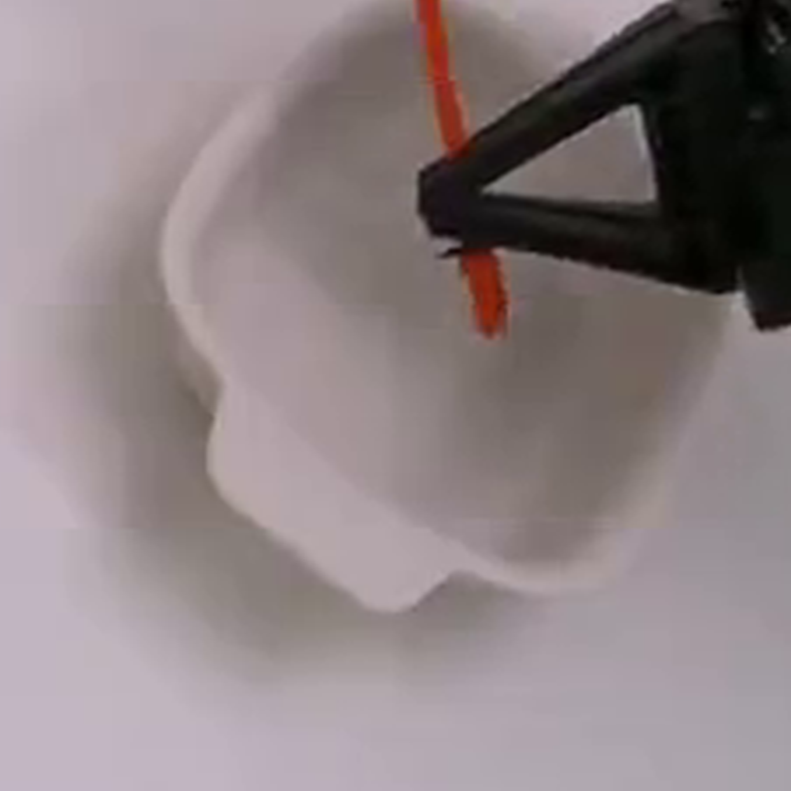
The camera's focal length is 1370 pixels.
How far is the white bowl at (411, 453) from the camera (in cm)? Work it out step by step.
Real size ≈ 14.1 cm
Edge pixels: (209, 149), (624, 545)
Size in the image = √((624 − 209)² + (545 − 149)²) = 574 px
Depth = focal length × real size ÷ size in the image = 1370 × 14.1 ÷ 574 = 33.7 cm
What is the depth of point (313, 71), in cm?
39.0
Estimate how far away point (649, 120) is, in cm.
33.0
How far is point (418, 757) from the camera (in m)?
0.313
